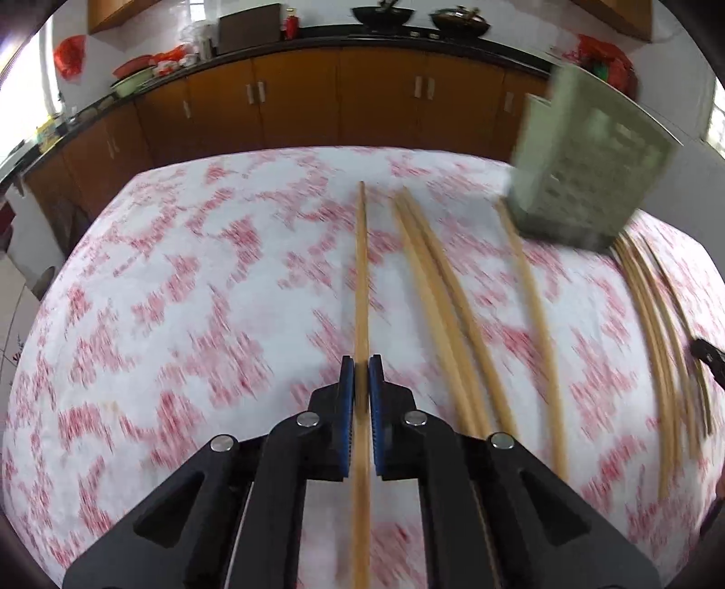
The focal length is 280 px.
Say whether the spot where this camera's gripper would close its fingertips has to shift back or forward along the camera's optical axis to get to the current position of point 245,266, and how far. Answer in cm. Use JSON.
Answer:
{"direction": "forward", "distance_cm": 3.7}

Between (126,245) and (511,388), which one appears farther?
(126,245)

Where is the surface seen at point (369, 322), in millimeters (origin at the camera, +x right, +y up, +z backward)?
(4, -14, -145)

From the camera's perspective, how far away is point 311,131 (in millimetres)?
1142

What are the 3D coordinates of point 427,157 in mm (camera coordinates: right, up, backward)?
(68, 140, -258)

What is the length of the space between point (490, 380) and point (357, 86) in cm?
125.8

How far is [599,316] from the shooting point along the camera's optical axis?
0.478 ft

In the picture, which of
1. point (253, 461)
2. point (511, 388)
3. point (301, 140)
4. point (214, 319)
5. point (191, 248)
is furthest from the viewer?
point (301, 140)

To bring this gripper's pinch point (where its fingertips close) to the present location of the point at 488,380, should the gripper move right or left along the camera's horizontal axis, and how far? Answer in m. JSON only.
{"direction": "right", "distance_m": 0.062}

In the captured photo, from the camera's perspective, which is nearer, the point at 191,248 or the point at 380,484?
the point at 380,484

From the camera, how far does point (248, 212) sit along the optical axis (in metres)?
0.202

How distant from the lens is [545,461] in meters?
0.095

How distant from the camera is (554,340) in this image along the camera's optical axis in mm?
137

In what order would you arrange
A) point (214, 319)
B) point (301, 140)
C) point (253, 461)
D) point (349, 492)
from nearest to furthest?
point (253, 461) < point (349, 492) < point (214, 319) < point (301, 140)

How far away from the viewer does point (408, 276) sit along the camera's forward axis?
164mm

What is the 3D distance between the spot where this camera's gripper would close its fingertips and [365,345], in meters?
0.011

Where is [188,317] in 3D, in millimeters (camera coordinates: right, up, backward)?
(-102, -14, -143)

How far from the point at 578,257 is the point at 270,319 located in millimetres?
239

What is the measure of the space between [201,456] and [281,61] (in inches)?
52.55

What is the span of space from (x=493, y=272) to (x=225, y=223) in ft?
0.651

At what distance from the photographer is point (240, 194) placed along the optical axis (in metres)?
0.217

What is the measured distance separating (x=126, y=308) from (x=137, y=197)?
182 mm

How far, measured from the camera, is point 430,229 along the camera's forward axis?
7.39 inches

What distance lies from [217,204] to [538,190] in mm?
256

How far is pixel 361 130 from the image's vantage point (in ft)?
3.739

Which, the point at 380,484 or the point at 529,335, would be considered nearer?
the point at 380,484

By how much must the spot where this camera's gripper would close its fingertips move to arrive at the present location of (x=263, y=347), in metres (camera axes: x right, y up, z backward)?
(-0.049, 0.008, -0.003)
